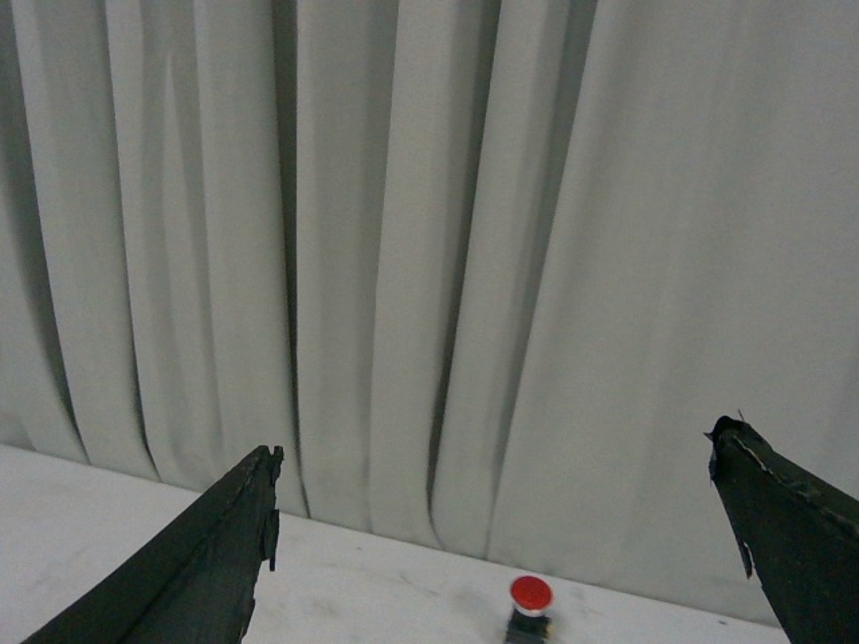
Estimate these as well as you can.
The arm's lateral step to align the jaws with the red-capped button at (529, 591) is 3.2 inches to the right.
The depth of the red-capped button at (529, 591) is 19.0 inches.
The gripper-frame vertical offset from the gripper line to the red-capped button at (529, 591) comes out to 14.9 inches down.
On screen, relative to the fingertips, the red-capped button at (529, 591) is lower.
